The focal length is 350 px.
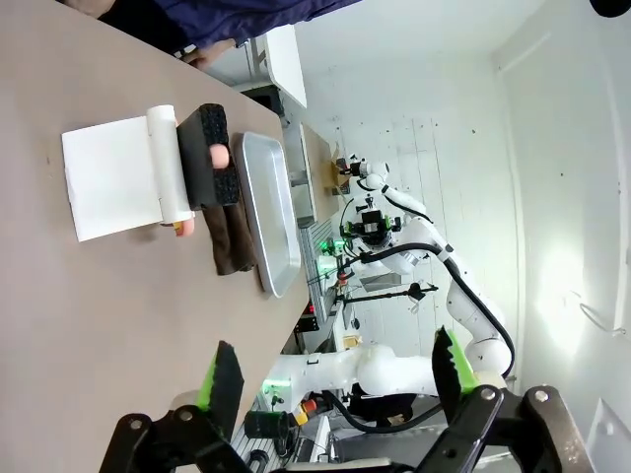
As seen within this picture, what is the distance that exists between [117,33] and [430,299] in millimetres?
3650

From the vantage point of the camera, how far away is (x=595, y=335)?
80.63 inches

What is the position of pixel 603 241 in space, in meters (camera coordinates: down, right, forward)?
(-0.090, 1.891, 1.873)

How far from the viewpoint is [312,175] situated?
89.84 inches

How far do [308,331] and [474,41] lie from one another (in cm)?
296.3

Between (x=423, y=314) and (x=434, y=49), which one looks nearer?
(x=434, y=49)

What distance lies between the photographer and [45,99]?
0.228 meters

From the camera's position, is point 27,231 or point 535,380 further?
point 535,380

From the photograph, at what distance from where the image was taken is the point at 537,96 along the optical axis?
7.841 feet

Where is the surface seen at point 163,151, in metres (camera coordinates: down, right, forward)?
(-0.093, -0.142, 0.287)

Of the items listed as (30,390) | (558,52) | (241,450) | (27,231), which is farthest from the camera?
(558,52)

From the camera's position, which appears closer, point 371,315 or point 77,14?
point 77,14

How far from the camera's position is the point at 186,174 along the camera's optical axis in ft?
0.979

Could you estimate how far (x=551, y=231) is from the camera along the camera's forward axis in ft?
8.816

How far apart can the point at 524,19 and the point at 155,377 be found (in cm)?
329.9

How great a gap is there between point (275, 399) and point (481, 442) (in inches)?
38.81

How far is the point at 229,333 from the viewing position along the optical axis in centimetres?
56.5

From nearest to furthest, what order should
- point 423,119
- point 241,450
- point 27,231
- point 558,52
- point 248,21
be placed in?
point 27,231, point 248,21, point 241,450, point 558,52, point 423,119

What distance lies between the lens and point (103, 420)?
0.867 ft

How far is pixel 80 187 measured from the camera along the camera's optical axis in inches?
10.50

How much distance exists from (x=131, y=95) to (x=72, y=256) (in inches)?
8.55

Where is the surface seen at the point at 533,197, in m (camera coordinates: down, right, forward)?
(-0.548, 2.002, 2.947)

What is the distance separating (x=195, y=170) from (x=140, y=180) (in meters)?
0.060
